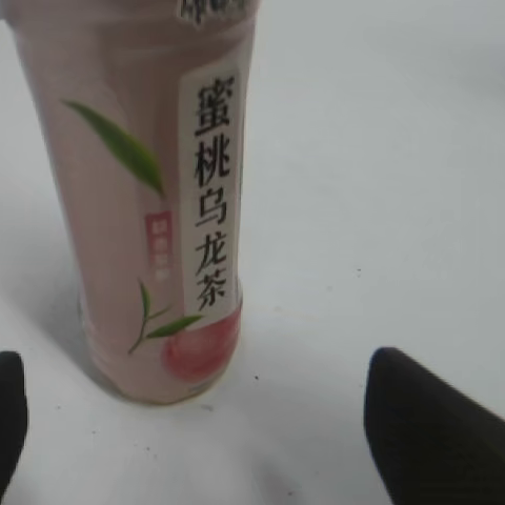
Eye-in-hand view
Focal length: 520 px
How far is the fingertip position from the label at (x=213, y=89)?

0.069 meters.

